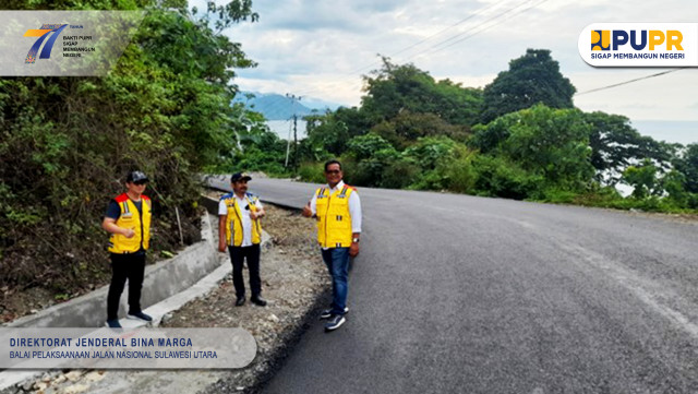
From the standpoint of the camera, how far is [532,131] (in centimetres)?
2106

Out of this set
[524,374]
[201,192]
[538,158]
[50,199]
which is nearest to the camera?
[524,374]

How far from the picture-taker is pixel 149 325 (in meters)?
5.05

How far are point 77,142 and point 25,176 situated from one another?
717 millimetres

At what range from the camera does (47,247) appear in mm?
5293

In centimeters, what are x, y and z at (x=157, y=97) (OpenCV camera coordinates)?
(-297, -154, 696)

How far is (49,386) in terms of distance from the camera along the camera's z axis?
12.5 feet

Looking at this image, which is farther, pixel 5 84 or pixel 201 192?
pixel 201 192

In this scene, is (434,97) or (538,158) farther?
(434,97)

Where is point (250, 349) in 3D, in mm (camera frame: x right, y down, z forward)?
(-987, 1527, 4492)

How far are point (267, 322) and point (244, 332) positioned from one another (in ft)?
1.17

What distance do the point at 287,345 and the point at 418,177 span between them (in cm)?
2419

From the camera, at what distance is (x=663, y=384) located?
352 centimetres

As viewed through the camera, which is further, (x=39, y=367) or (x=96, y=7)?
(x=96, y=7)

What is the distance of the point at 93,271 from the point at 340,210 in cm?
319

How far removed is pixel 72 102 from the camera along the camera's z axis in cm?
586

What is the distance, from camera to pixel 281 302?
19.4 ft

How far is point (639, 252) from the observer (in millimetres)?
7574

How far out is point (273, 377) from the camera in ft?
13.0

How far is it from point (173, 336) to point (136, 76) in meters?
3.77

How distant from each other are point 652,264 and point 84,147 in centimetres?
834

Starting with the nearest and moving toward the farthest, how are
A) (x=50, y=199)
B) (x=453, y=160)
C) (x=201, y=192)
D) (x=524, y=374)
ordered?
(x=524, y=374)
(x=50, y=199)
(x=201, y=192)
(x=453, y=160)

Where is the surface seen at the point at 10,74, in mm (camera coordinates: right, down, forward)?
(-4145, -1495, 5496)
